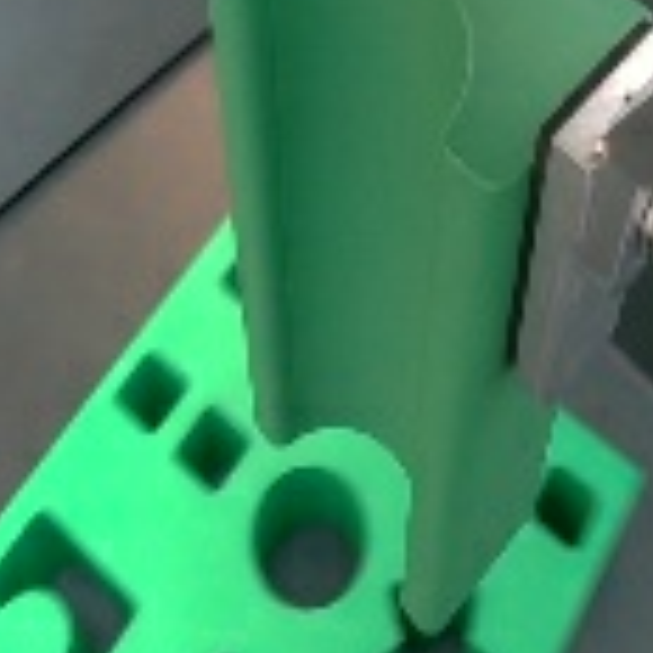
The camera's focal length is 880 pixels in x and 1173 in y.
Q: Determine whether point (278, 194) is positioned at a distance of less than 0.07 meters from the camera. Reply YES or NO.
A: NO.
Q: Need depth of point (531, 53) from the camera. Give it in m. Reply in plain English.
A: Approximately 0.119 meters.
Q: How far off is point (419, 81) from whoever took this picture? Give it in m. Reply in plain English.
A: Point (419, 81) sits about 0.138 meters away.
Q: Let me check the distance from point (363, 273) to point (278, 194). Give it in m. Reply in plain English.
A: About 0.019 meters.
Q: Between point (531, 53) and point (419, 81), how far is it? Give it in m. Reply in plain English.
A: Somewhere around 0.023 meters.
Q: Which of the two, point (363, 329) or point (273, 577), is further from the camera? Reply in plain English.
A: Point (273, 577), it's more distant.
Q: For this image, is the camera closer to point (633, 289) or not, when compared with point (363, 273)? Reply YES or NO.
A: NO.
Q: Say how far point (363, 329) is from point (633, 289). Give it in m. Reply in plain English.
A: Approximately 0.337 meters.
